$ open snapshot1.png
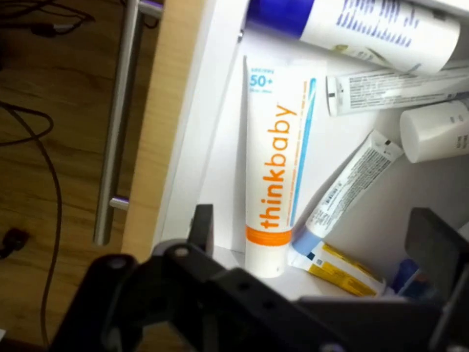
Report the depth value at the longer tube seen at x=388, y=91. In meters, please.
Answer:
0.240 m
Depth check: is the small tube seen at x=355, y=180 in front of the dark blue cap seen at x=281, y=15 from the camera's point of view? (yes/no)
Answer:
no
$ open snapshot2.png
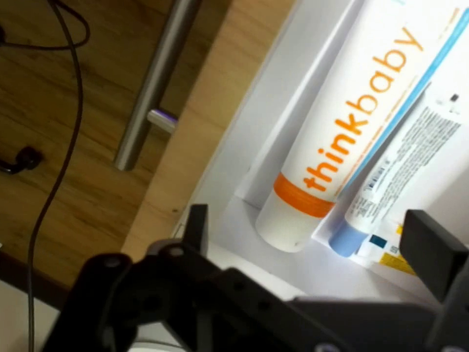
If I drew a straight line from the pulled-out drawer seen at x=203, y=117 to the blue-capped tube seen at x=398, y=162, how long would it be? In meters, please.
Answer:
0.122 m
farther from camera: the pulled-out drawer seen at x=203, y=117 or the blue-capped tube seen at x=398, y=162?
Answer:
the blue-capped tube
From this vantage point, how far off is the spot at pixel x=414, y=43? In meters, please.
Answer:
0.165 m
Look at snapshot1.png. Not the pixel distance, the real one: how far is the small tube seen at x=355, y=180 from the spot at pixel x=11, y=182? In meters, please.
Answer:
1.165 m
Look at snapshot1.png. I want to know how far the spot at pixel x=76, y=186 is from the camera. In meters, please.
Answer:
1.129 m
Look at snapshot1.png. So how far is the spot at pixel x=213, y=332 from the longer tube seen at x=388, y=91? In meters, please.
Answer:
0.206 m
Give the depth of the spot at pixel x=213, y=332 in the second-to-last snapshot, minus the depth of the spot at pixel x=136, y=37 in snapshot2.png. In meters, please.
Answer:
-0.842 m
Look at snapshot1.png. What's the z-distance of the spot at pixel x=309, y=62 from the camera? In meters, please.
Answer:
0.240 m
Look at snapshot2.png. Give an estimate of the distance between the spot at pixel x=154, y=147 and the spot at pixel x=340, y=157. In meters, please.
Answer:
0.941 m
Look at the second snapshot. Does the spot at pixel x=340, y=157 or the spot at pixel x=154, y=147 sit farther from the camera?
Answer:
the spot at pixel x=154, y=147
